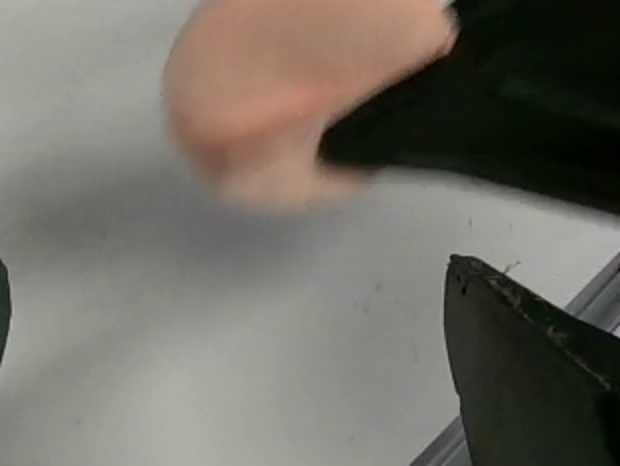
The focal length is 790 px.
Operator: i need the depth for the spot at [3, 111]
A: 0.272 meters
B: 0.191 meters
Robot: A
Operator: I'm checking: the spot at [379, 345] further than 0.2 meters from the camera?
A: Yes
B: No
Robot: A
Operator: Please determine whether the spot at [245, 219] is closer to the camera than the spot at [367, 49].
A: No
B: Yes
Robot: A
